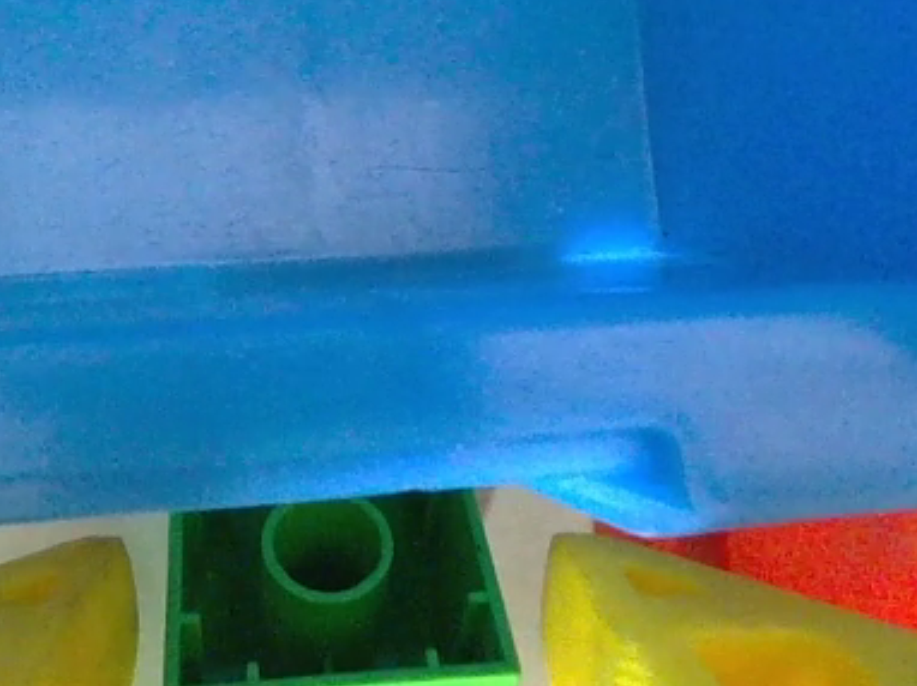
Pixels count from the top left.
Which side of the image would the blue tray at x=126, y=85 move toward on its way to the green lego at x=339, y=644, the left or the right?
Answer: right
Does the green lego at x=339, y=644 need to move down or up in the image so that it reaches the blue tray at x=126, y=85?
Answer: up
